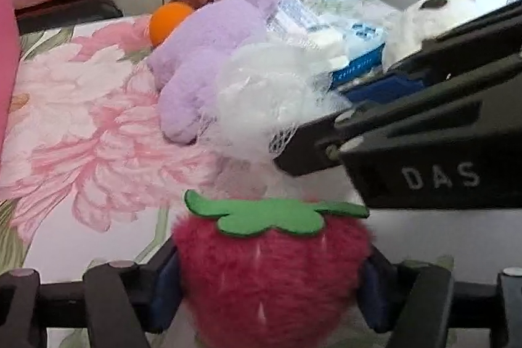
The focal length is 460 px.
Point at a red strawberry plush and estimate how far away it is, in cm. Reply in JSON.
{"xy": [270, 274], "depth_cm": 11.7}
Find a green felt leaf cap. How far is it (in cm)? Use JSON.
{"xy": [240, 218], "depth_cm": 13.3}
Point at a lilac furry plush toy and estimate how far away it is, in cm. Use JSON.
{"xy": [185, 65], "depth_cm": 25.2}
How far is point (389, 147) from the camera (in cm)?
10.1
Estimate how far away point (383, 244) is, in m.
0.19
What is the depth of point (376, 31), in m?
0.32
